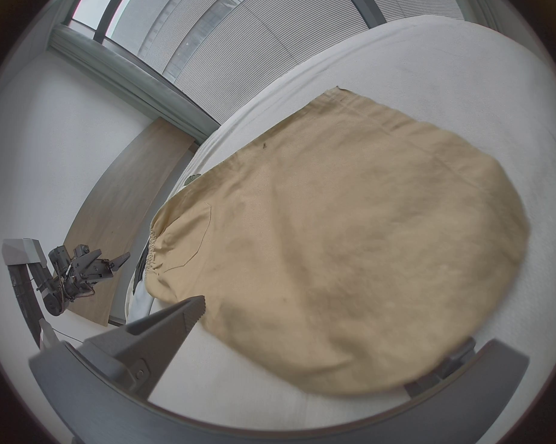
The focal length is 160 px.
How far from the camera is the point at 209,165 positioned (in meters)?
0.487

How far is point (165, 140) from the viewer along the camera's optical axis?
0.982 m

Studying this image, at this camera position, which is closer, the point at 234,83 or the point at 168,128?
the point at 234,83

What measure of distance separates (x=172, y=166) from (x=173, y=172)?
5.8cm

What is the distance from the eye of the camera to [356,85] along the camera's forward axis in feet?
0.532

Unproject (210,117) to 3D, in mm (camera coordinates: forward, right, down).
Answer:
(1066, -551, -852)

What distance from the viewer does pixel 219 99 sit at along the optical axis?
0.993 meters

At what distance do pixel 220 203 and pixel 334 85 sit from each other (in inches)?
10.63

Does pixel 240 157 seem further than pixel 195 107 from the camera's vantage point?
No

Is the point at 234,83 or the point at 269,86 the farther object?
the point at 234,83

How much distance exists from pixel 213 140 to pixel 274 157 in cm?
83.3

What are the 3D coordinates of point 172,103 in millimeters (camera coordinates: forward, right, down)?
(858, -800, -901)

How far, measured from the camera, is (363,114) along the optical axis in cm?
10.6

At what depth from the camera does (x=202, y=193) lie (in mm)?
243

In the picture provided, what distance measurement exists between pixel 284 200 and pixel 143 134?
140.9cm

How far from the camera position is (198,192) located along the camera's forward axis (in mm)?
244

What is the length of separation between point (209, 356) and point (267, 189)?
17.8 cm

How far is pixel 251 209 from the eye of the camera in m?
0.147

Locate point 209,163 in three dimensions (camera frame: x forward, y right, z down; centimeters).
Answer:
(49.4, -23.6, -20.4)

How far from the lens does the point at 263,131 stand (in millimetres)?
291

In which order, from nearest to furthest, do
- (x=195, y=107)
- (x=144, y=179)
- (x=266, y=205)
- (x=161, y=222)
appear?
(x=266, y=205)
(x=161, y=222)
(x=144, y=179)
(x=195, y=107)

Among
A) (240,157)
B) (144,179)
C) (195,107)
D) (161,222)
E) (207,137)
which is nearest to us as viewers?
(240,157)

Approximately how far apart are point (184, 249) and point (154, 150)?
119.7cm
